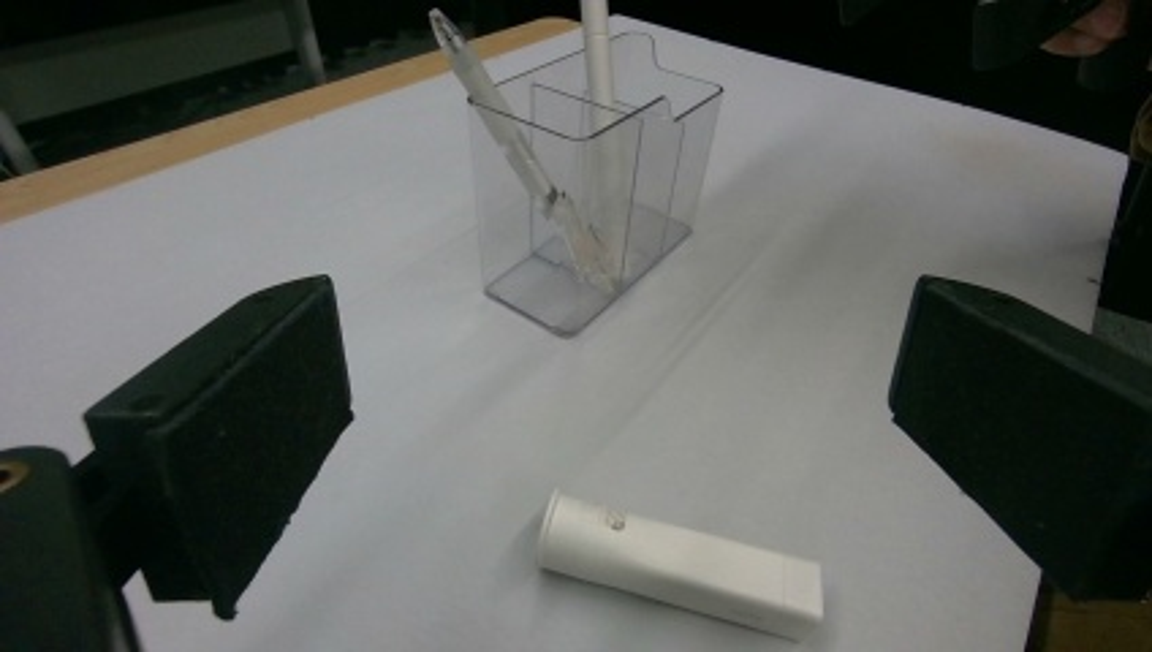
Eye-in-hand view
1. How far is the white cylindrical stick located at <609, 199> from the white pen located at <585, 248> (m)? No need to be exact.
I get 0.02 meters.
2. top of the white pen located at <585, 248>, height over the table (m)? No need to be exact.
Its top is 0.12 meters up.
